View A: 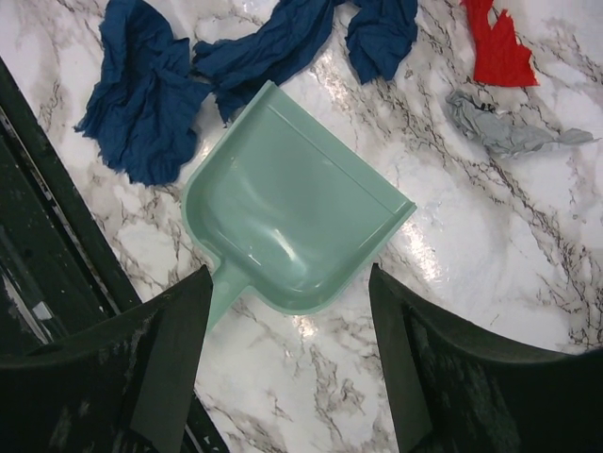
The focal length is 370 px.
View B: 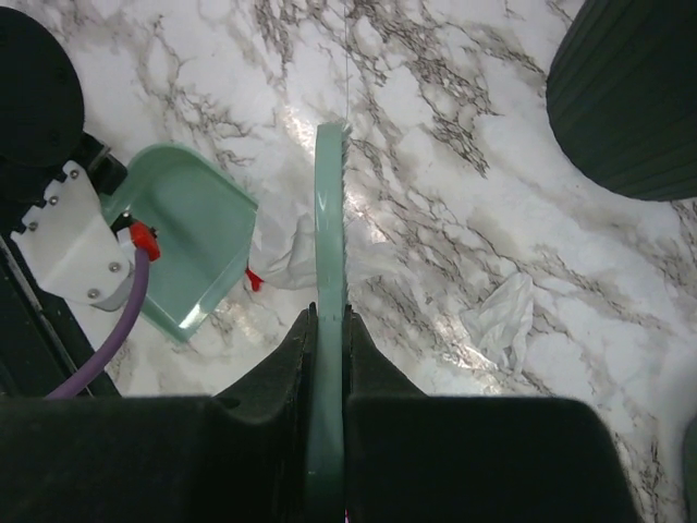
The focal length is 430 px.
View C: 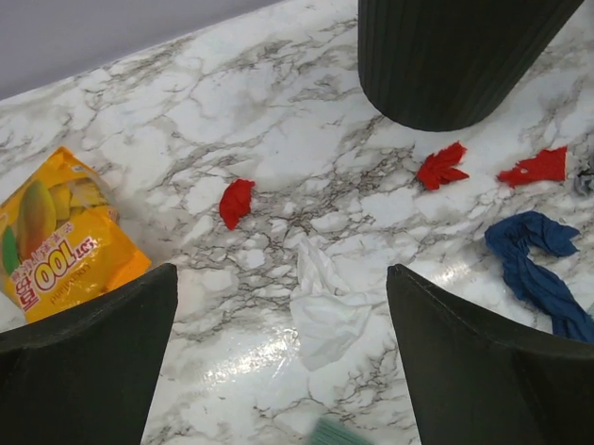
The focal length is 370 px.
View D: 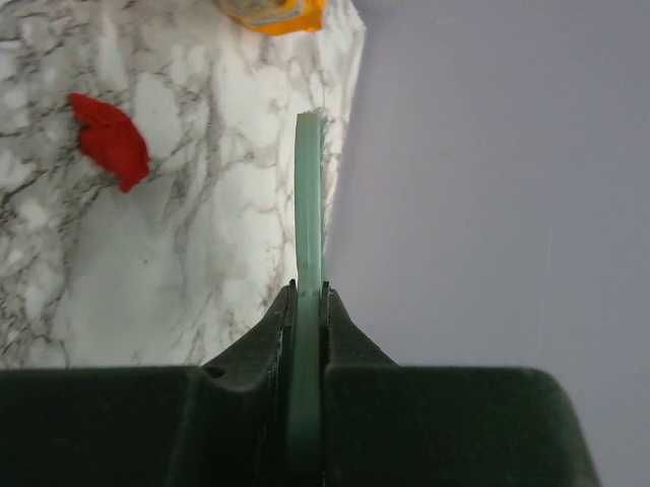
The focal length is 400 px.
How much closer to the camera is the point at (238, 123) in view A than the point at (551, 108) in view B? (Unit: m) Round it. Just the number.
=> 0.10
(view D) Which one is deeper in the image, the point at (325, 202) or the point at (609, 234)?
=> point at (325, 202)
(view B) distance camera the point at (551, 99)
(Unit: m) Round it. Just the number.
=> 0.36
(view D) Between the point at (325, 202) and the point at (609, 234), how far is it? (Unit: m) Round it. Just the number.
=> 0.28
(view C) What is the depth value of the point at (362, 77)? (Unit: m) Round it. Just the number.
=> 0.44
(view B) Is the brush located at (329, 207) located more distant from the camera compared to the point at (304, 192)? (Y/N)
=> N
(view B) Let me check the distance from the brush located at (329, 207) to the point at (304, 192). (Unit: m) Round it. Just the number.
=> 0.24
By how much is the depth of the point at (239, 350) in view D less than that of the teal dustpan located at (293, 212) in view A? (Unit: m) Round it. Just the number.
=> 0.20
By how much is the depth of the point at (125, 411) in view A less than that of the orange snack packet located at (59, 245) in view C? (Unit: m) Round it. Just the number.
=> 0.25
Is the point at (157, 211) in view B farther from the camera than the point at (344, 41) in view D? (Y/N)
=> N
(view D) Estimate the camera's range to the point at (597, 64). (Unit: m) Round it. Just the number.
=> 0.39
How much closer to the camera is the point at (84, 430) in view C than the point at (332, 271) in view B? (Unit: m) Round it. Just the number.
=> 0.07
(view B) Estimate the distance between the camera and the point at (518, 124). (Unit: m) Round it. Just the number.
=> 0.37
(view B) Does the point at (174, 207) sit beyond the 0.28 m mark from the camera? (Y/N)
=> Y
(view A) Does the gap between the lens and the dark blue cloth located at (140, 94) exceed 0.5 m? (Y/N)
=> N
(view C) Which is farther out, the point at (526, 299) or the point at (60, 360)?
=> point at (526, 299)
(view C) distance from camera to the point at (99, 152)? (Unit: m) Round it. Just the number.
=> 0.46
